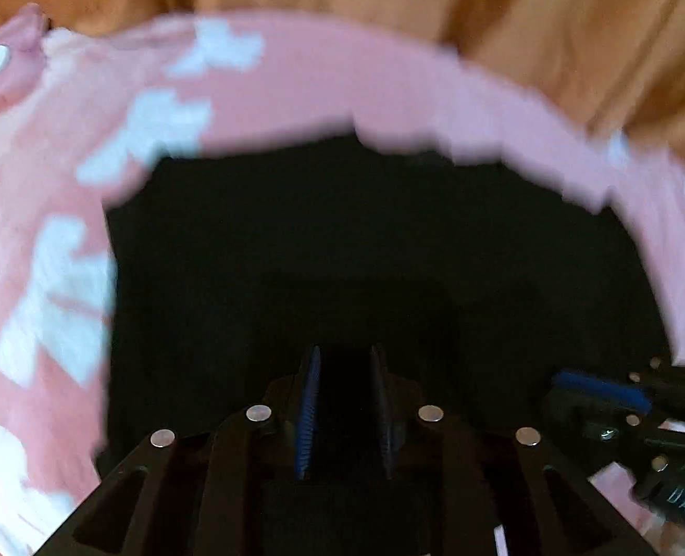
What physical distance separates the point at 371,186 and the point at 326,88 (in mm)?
113

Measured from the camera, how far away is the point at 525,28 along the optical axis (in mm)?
249

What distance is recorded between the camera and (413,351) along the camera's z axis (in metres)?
0.17

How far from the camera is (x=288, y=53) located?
0.875 ft

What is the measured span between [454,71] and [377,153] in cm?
20.6

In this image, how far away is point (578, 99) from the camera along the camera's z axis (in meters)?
0.32

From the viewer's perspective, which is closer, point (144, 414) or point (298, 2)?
point (144, 414)

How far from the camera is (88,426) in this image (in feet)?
0.36

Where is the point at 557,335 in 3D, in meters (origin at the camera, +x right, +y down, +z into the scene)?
(0.159, 0.044, 0.196)

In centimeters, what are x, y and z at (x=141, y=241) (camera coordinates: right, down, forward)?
(-12.0, -2.1, 16.5)

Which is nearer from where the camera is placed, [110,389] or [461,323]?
[110,389]

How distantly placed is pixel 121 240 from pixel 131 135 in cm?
10.2

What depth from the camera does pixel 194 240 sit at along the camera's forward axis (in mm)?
174

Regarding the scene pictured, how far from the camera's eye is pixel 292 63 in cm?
25.9

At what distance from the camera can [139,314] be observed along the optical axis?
0.15 m

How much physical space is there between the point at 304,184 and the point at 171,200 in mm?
89

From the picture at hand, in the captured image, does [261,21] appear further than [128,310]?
Yes

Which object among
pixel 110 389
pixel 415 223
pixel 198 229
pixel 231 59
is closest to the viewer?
pixel 110 389

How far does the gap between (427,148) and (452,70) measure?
18.1 cm

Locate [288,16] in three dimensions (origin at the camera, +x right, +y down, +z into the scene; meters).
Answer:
(-0.063, -0.300, 0.274)

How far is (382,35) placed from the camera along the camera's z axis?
0.30 metres

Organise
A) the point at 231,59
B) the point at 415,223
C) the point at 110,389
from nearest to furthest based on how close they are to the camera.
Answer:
the point at 110,389
the point at 415,223
the point at 231,59
